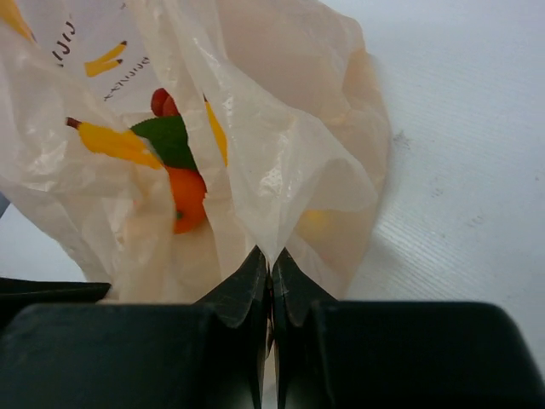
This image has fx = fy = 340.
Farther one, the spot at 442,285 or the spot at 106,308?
spot at 442,285
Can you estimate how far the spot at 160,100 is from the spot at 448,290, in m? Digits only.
0.314
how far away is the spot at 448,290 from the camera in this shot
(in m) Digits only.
0.260
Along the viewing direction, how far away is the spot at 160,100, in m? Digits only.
0.339
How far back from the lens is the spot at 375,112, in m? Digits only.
0.288
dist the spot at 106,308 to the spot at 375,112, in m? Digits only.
0.291
